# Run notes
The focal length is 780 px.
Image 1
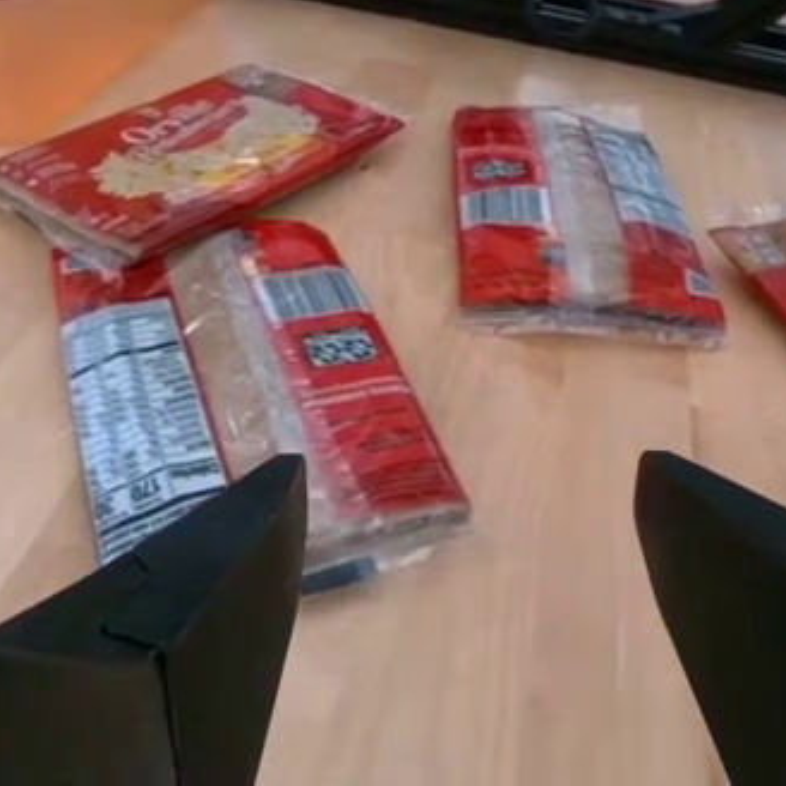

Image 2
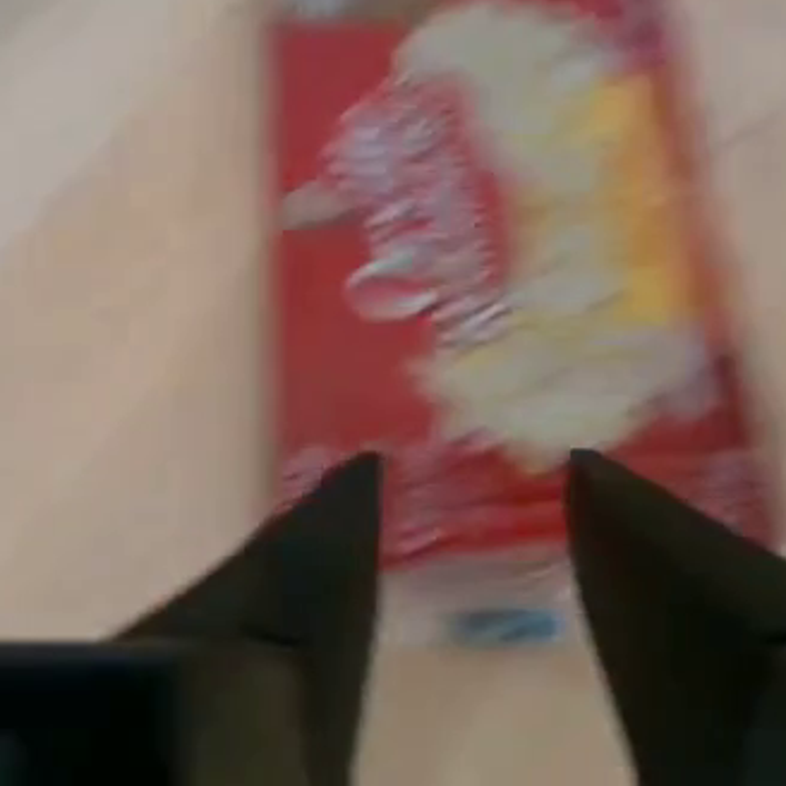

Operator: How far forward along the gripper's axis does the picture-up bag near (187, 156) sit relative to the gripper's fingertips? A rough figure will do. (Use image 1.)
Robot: 10 inches
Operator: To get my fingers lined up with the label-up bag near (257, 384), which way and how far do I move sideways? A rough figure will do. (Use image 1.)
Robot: 2 inches to the left
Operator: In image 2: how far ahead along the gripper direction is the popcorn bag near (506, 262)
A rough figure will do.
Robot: 3 inches
